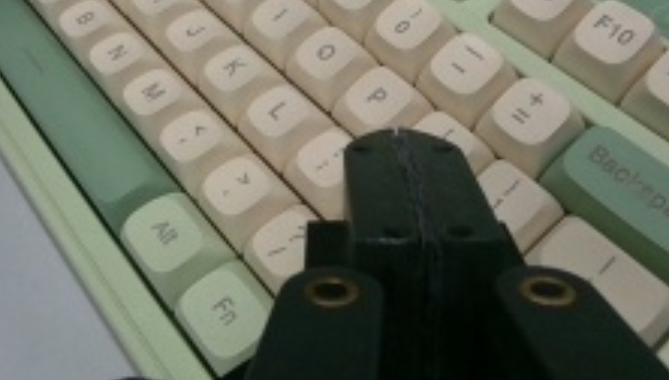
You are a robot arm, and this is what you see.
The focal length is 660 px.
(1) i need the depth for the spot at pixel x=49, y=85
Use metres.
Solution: roughly 0.170 metres
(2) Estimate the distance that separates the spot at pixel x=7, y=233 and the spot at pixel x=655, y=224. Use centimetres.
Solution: roughly 16.2 centimetres
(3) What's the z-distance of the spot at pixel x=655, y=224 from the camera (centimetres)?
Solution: roughly 12.3 centimetres
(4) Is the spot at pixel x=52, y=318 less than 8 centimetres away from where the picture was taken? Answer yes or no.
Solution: no
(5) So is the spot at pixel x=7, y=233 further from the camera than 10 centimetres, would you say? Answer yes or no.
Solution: yes
